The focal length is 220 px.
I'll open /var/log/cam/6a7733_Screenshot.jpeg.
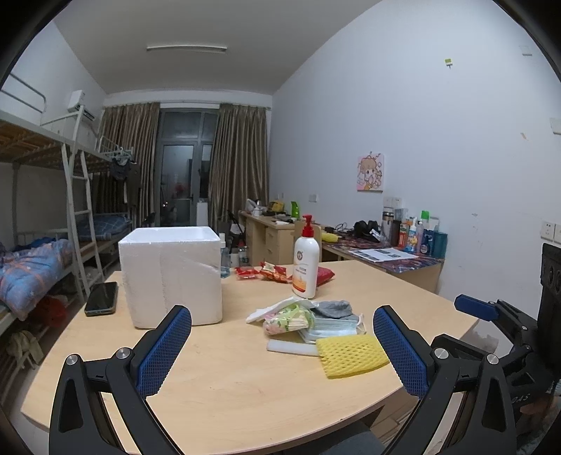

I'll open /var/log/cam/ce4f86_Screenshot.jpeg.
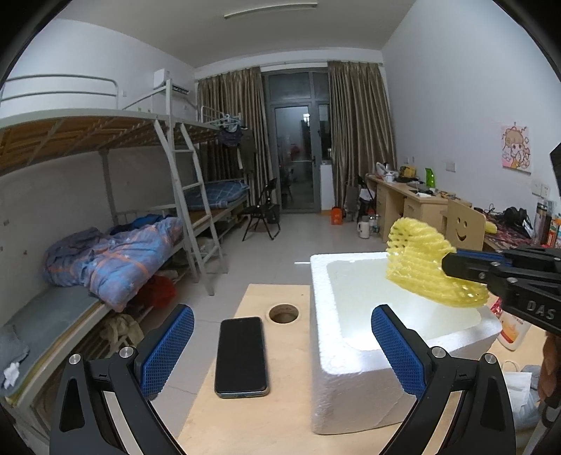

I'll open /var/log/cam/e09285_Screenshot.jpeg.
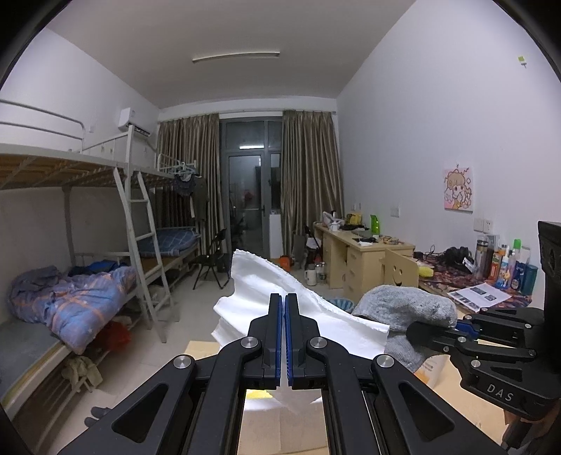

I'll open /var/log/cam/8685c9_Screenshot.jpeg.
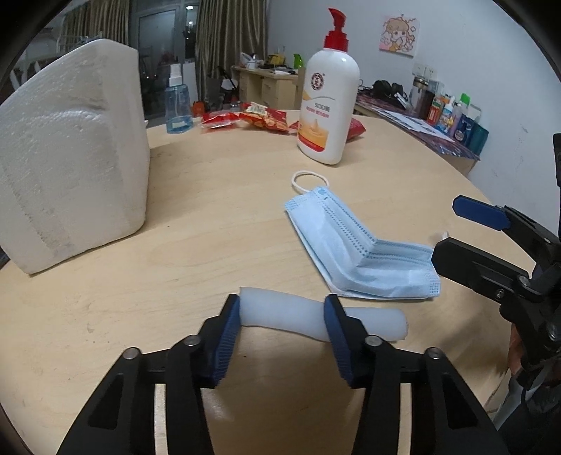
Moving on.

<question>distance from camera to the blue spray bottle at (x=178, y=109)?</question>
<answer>Maybe 279 mm.</answer>
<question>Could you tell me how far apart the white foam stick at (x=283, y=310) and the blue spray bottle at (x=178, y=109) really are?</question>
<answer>That's roughly 354 mm.</answer>
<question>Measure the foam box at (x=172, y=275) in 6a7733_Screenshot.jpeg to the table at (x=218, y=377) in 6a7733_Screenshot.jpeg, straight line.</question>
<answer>Around 176 mm, point to point.</answer>
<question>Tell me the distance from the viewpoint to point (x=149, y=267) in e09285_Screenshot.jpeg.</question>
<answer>1954 mm, roughly.</answer>
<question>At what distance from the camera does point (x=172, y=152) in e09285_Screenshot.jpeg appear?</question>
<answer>Roughly 3296 mm.</answer>
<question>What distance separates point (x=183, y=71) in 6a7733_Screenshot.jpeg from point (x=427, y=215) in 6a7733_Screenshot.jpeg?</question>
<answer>The distance is about 3865 mm.</answer>
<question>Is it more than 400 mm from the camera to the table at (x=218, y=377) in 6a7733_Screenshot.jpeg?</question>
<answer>No.</answer>
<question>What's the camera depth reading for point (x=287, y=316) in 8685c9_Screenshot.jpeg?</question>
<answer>It's roughly 117 mm from the lens.</answer>
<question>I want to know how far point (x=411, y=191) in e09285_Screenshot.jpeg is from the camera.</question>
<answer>Maybe 1706 mm.</answer>
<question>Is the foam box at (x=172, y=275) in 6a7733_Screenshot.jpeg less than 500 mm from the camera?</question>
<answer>Yes.</answer>
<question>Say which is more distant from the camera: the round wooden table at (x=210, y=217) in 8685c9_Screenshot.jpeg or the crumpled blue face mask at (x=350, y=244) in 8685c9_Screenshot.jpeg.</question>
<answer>The round wooden table, it's more distant.</answer>
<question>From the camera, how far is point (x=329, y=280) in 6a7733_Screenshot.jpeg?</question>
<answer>That's 646 mm.</answer>
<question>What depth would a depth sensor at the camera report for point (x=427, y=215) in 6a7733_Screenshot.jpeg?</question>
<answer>Depth: 1097 mm.</answer>
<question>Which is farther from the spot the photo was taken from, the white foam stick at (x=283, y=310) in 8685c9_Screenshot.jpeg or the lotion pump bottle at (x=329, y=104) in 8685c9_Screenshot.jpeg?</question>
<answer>That would be the lotion pump bottle.</answer>
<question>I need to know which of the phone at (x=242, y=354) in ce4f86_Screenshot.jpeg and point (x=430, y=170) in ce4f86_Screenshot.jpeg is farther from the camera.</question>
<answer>Probably point (x=430, y=170) in ce4f86_Screenshot.jpeg.</answer>
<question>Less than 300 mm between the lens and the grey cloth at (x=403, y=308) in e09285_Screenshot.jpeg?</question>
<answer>Yes.</answer>
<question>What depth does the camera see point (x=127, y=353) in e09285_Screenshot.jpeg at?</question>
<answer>The camera is 1246 mm from point (x=127, y=353) in e09285_Screenshot.jpeg.</answer>
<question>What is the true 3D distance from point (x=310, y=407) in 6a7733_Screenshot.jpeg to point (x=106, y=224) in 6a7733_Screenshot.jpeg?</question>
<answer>approx 3454 mm</answer>
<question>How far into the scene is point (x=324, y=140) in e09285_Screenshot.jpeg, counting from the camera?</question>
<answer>About 3457 mm from the camera.</answer>
